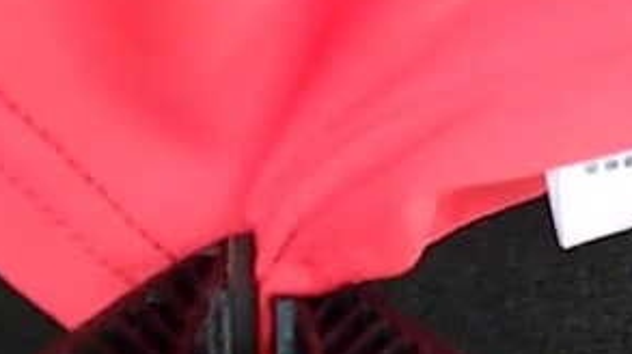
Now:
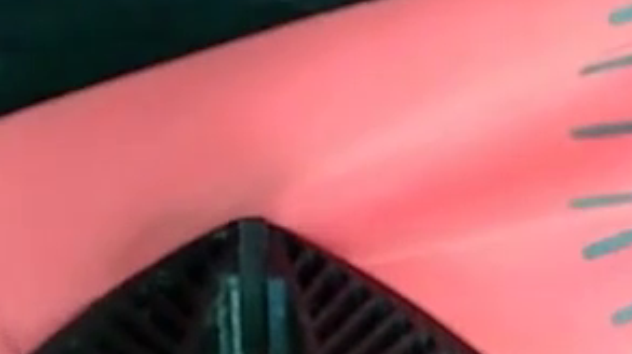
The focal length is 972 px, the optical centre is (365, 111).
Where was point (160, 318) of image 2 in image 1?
on the gripper
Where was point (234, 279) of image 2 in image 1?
moved
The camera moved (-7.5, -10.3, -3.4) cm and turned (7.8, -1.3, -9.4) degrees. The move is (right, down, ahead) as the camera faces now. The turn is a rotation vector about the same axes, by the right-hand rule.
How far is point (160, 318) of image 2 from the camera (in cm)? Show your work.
Same point in image 1: it moves with the camera, so can't triangulate
Depth by eye ≈ 11.2 cm
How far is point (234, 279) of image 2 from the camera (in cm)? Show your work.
Same point in image 1: it moved, so can't triangulate
Depth by eye ≈ 12.3 cm
